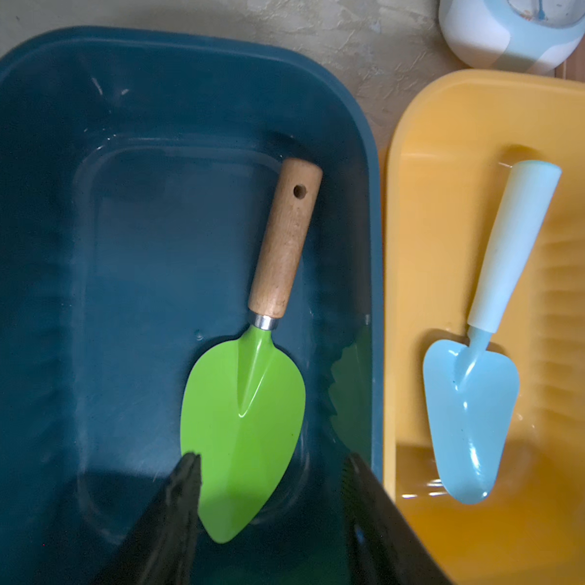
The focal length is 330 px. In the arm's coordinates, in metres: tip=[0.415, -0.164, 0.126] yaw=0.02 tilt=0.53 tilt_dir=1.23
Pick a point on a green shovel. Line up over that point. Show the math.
Green shovel: at (243, 397)
Going straight down, the gripper lands at: (245, 383)
Offset right in the picture ≈ -0.001 m
Offset up in the picture ≈ -0.008 m
Picture right, in the arm's axes = (cos(yaw), sin(yaw)) = (cos(0.02), sin(0.02)) = (1.000, 0.020)
Picture up, in the arm's axes = (-sin(yaw), cos(yaw)) = (-0.020, 1.000)
Move = offset right · picture right + offset up · picture up = -0.001 · (1.000, 0.020) + (-0.008) · (-0.020, 1.000) = (-0.001, -0.008) m
Target = tip + move = (0.415, -0.164) + (-0.001, -0.008) = (0.414, -0.172) m
Length of the move = √((-0.001)² + (-0.008)²) = 0.008 m
Lined up before the move (within 0.02 m)? 0.008 < 0.02, so yes
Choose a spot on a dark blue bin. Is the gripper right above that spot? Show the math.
Dark blue bin: at (129, 135)
Going straight down, the gripper lands at: (245, 383)
Offset right in the picture ≈ -0.061 m
Offset up in the picture ≈ 0.129 m
Picture right, in the arm's axes = (cos(yaw), sin(yaw)) = (cos(0.02), sin(0.02)) = (1.000, 0.020)
Picture up, in the arm's axes = (-sin(yaw), cos(yaw)) = (-0.020, 1.000)
Move = offset right · picture right + offset up · picture up = -0.061 · (1.000, 0.020) + 0.129 · (-0.020, 1.000) = (-0.064, 0.128) m
Target = tip + move = (0.415, -0.164) + (-0.064, 0.128) = (0.351, -0.036) m
Length of the move = √((-0.064)² + 0.128²) = 0.143 m
Lined up (within 0.02 m)? 0.143 ≥ 0.02, so no
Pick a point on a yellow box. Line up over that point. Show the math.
Yellow box: at (565, 522)
Going straight down, the gripper lands at: (245, 383)
Offset right in the picture ≈ 0.186 m
Offset up in the picture ≈ -0.081 m
Picture right, in the arm's axes = (cos(yaw), sin(yaw)) = (cos(0.02), sin(0.02)) = (1.000, 0.020)
Picture up, in the arm's axes = (-sin(yaw), cos(yaw)) = (-0.020, 1.000)
Move = offset right · picture right + offset up · picture up = 0.186 · (1.000, 0.020) + (-0.081) · (-0.020, 1.000) = (0.188, -0.077) m
Target = tip + move = (0.415, -0.164) + (0.188, -0.077) = (0.603, -0.241) m
Length of the move = √(0.188² + (-0.077)²) = 0.203 m
Lined up before the move (within 0.02 m)? 0.203 ≥ 0.02, so no
